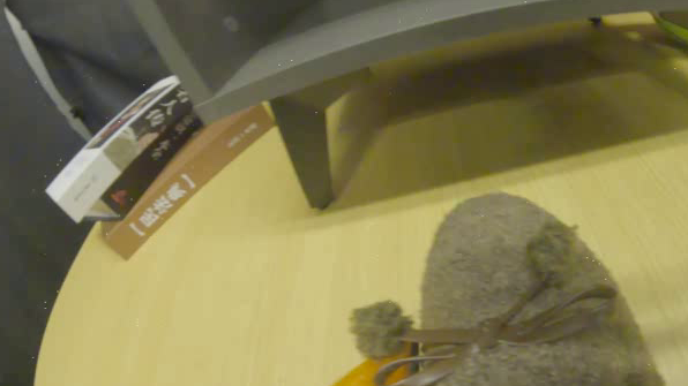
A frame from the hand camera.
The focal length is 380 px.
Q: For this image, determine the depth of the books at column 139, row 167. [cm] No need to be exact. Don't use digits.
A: Thirty-nine centimetres.
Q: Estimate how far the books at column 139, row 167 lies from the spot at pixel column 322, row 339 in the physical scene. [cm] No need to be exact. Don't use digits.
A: Thirty-two centimetres.
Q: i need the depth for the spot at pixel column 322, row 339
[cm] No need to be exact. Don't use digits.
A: Twenty centimetres.
